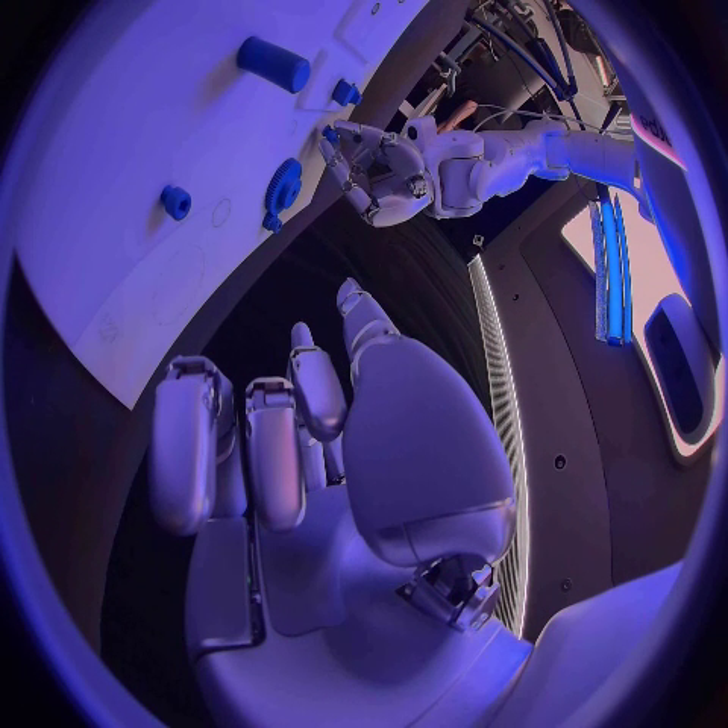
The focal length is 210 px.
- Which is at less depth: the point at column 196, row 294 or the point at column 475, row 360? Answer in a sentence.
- Of the point at column 196, row 294 and the point at column 475, row 360, nearest the camera position is the point at column 196, row 294.
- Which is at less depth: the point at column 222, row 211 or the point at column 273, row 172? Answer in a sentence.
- Of the point at column 222, row 211 and the point at column 273, row 172, nearest the camera position is the point at column 222, row 211.
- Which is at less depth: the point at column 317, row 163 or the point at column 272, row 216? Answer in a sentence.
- Of the point at column 317, row 163 and the point at column 272, row 216, nearest the camera position is the point at column 272, row 216.
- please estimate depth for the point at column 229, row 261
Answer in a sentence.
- From the look of it, the point at column 229, row 261 is 201 mm from the camera.
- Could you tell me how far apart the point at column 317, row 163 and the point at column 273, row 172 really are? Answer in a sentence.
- The direct distance between the point at column 317, row 163 and the point at column 273, row 172 works out to 131 mm.
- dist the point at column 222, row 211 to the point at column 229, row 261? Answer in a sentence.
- Measured point to point, the point at column 222, row 211 and the point at column 229, row 261 are 70 mm apart.
